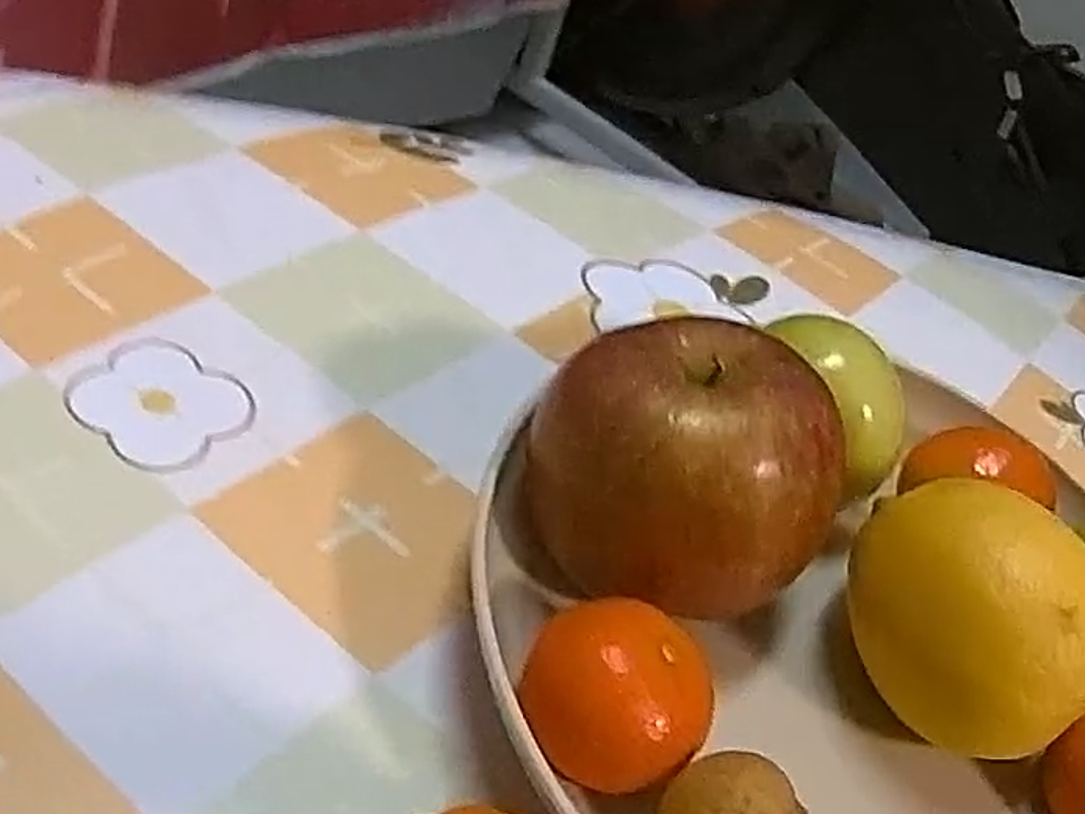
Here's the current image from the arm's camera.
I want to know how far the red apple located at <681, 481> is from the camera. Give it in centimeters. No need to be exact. 21 cm
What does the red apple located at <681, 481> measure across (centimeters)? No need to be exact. 6 cm
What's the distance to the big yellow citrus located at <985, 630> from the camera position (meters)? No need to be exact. 0.21 m
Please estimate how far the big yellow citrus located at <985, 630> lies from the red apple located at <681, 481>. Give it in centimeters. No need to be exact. 7 cm
